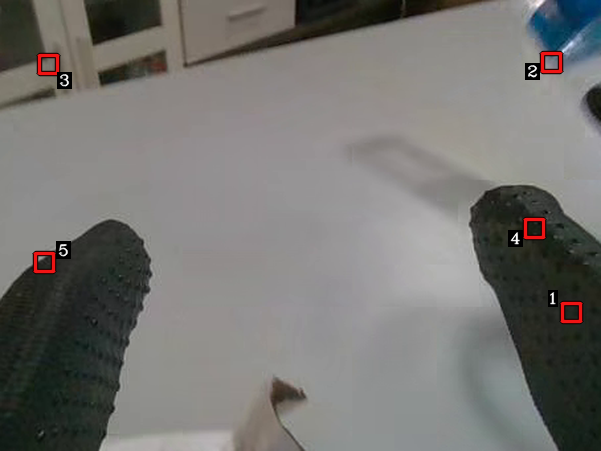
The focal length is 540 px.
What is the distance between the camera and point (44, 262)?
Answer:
7.9 centimetres
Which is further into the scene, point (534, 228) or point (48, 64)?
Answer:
point (48, 64)
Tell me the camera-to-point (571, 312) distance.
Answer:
7.5 centimetres
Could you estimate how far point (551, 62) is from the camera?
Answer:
25.8 centimetres
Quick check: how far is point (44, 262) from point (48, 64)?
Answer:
116.2 centimetres
